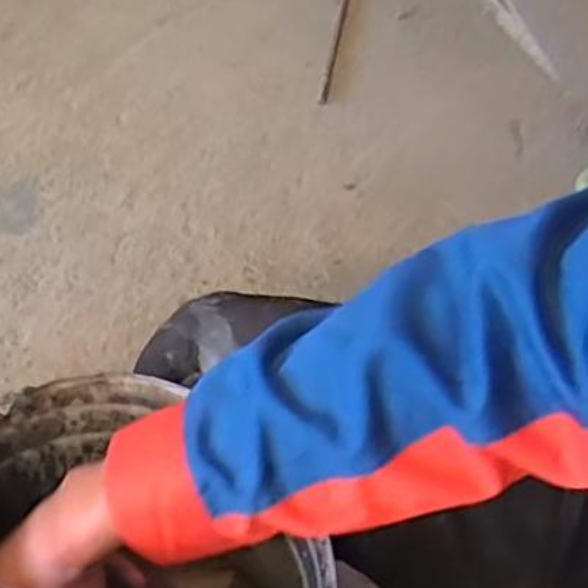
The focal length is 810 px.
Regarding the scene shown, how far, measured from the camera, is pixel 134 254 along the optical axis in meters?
1.005

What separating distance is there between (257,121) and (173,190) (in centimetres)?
18.6

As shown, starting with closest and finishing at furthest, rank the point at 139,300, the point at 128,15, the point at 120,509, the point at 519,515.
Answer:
the point at 120,509
the point at 519,515
the point at 139,300
the point at 128,15

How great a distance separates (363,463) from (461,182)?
866 mm

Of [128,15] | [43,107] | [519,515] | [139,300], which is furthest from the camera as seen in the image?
[128,15]

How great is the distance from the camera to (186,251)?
1016 millimetres

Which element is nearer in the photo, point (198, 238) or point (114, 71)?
point (198, 238)

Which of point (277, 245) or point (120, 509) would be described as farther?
point (277, 245)

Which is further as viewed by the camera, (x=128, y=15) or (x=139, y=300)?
(x=128, y=15)

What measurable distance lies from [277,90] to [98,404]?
2.627 feet

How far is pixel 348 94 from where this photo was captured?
4.072 feet

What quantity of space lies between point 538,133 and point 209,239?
543 mm

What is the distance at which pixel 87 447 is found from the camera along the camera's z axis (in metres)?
0.570

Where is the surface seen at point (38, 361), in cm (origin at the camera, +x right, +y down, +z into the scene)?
(-29.7, 7.8, 90.5)

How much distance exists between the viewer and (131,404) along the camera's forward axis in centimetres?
53.1

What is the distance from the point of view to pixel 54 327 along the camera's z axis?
3.056 feet

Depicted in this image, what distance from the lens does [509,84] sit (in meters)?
1.323

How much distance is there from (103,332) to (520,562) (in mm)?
591

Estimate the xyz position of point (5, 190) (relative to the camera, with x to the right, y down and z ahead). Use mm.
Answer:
(-380, -134, 1041)

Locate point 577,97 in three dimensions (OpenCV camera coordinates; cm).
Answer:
(41.5, -28.8, 130.6)

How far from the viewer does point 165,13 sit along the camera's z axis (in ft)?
4.330

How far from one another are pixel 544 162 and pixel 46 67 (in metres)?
0.735

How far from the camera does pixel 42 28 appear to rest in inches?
48.42
